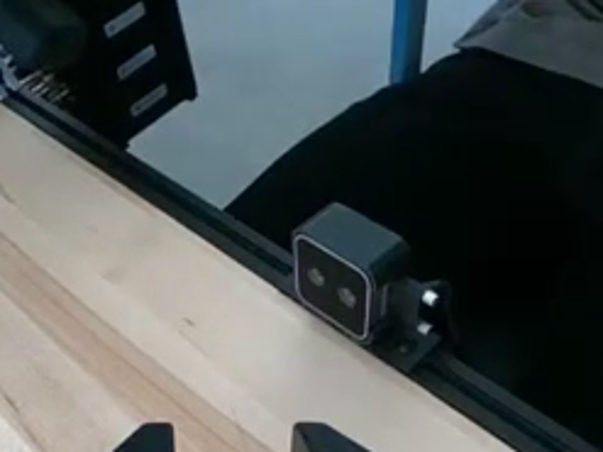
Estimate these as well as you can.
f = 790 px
**Report the depth difference of the spot at column 504, row 91 with respect to the spot at column 125, row 284.
A) 80.3 centimetres
B) 28.7 centimetres
C) 17.2 centimetres
D) 48.0 centimetres**
B

**distance camera the spot at column 323, row 67
A) 636.8 centimetres
B) 340.4 centimetres
C) 1191.2 centimetres
D) 182.0 centimetres**
D

**Which is farther away in this picture, the spot at column 582, row 164 or the spot at column 101, row 164?
A) the spot at column 101, row 164
B) the spot at column 582, row 164**
B

**Work out how far the spot at column 582, row 164 is from the spot at column 98, row 150.
A) 13.3 centimetres
B) 36.5 centimetres
C) 22.0 centimetres**
B

**What's the distance to the spot at column 98, row 150 from the camera position?
A) 48.6 centimetres
B) 102.8 centimetres
C) 23.0 centimetres**
A

**Check whether the distance from the camera to the spot at column 164, row 91 is below 40 centimetres.
A) No
B) Yes**
A

